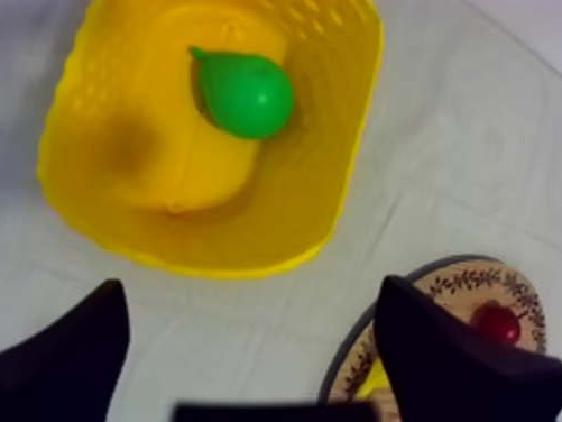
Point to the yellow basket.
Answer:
(307, 191)

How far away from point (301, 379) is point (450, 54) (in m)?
0.37

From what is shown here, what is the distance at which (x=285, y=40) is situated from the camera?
360 millimetres

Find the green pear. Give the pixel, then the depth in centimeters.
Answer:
[246, 93], 30.4 centimeters

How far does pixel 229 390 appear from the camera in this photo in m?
0.38

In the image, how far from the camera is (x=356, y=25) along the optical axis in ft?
0.97

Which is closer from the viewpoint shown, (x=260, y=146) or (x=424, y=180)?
(x=260, y=146)

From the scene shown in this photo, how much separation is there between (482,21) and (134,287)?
1.561 feet

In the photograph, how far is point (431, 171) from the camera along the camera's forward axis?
1.399 ft

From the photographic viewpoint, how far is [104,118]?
11.71 inches

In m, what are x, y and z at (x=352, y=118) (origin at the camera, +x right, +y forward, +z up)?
(0.049, 0.289, 0.063)

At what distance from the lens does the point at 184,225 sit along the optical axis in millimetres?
347

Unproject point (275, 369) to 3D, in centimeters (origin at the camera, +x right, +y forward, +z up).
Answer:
(-0.4, 39.3, -15.0)

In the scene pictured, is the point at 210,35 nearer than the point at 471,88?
Yes

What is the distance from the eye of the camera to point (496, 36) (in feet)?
1.46

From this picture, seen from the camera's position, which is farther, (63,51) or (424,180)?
(424,180)

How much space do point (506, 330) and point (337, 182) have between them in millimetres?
282

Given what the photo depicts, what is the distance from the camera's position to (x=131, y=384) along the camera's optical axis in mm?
356

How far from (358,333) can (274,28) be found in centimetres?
29.7
